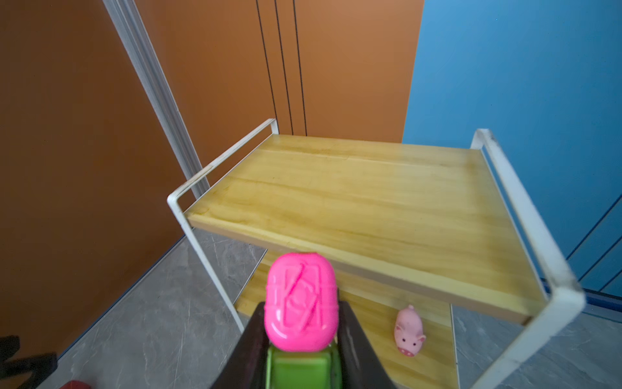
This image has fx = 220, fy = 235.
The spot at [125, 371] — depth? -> around 42.0 centimetres
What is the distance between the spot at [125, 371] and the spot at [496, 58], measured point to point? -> around 80.3 centimetres
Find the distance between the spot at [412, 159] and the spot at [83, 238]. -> around 69.4 centimetres
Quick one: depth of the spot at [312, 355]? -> around 7.2 centimetres
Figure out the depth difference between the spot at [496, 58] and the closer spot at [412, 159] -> around 4.7 centimetres
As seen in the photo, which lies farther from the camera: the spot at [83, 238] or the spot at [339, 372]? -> the spot at [83, 238]
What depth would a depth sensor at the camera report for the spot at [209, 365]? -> around 41.3 centimetres
